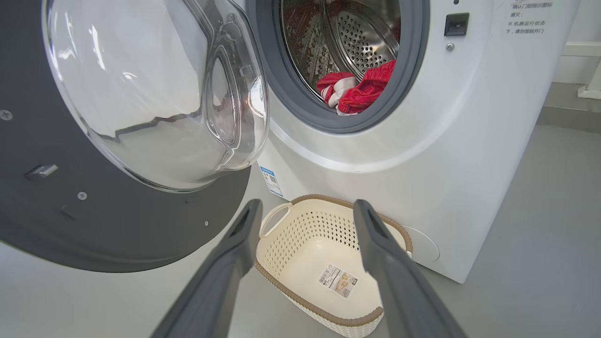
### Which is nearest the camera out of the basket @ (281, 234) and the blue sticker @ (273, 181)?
The basket.

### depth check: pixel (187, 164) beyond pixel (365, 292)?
No.

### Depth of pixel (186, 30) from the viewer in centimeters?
Approx. 24.0 cm.

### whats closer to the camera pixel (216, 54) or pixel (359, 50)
Pixel (216, 54).

